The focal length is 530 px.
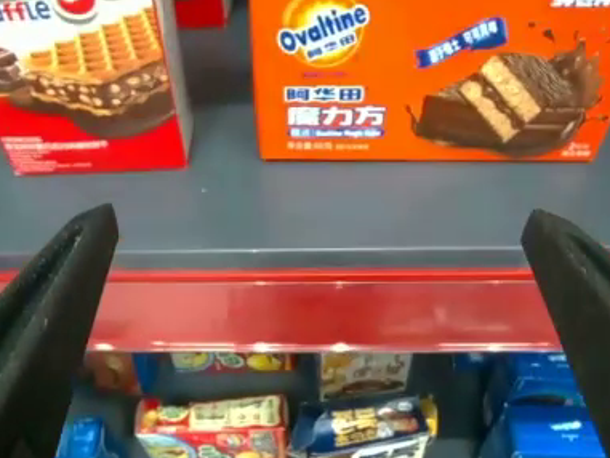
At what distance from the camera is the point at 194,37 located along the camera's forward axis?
35.0 centimetres

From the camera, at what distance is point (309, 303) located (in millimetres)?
223

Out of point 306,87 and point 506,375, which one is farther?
point 506,375

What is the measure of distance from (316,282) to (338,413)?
21.5 centimetres

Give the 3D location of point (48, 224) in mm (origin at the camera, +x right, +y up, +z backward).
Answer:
(-116, 2, -233)

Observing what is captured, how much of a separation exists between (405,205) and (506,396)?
301mm

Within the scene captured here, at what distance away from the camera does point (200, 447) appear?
46.3 centimetres

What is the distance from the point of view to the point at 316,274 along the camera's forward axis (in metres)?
0.221

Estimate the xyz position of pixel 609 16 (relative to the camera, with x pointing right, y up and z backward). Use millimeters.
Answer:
(119, 83, -215)

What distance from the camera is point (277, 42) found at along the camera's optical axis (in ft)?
0.718

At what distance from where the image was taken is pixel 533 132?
0.253m

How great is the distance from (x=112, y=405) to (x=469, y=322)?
427mm

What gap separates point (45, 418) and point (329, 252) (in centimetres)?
15.1

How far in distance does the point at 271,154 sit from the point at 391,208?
6.4cm

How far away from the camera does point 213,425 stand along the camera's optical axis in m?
0.448

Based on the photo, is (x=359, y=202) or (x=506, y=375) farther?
(x=506, y=375)

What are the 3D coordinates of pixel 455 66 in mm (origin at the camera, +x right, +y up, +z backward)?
(64, 69, -229)

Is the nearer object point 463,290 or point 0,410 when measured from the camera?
point 0,410

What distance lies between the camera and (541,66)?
230mm

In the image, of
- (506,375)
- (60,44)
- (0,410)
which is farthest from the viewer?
(506,375)

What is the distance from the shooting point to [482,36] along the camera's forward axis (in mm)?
220

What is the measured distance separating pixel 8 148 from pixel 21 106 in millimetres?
27

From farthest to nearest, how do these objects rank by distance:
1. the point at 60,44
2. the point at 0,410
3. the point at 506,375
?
the point at 506,375 → the point at 60,44 → the point at 0,410
